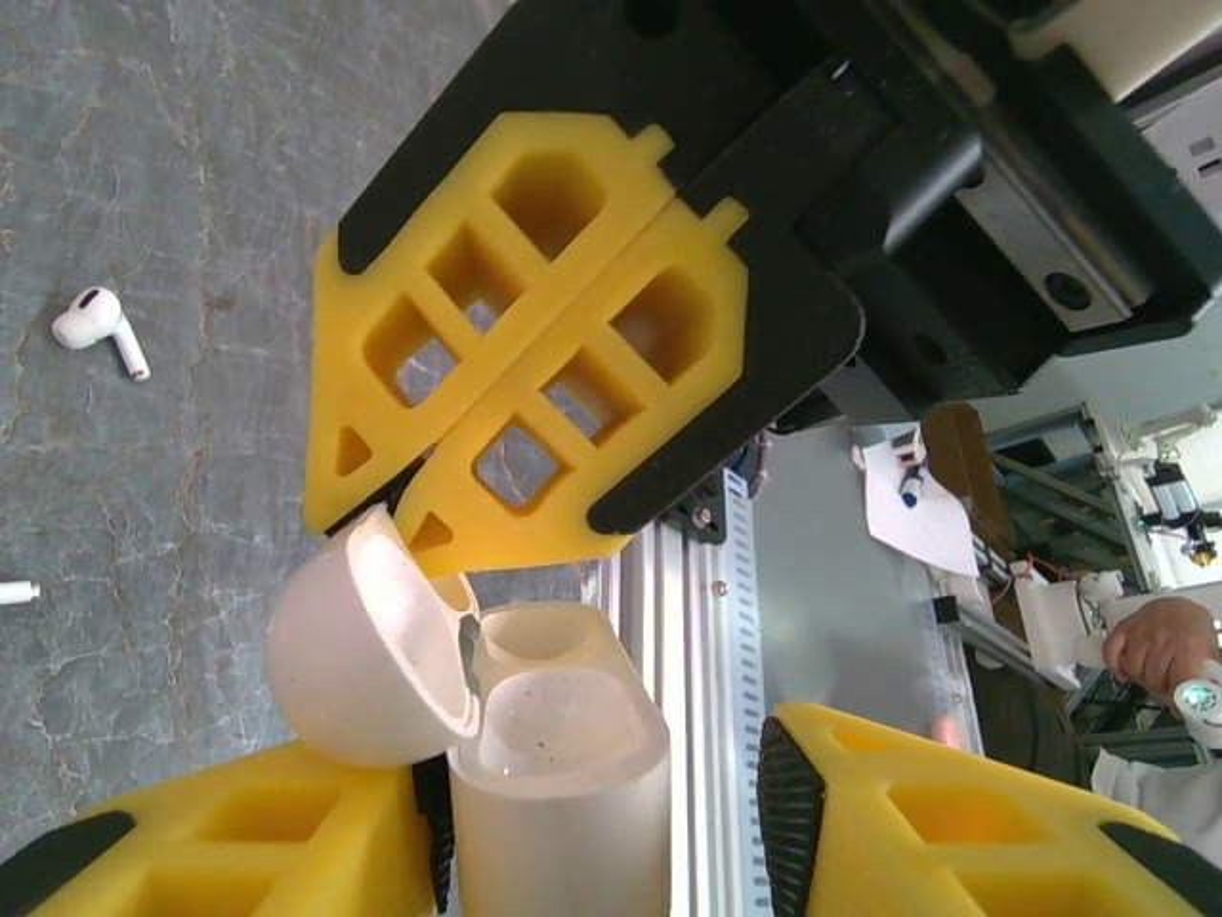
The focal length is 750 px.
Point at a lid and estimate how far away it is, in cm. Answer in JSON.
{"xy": [367, 673], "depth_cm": 6.3}
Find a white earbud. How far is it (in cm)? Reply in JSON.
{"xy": [96, 316], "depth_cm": 24.9}
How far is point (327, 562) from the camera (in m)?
0.067
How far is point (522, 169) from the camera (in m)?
0.083
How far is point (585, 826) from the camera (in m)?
0.067
